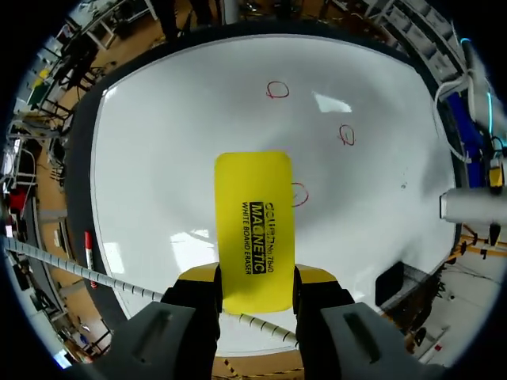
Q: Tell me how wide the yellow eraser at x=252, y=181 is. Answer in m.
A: 0.043 meters
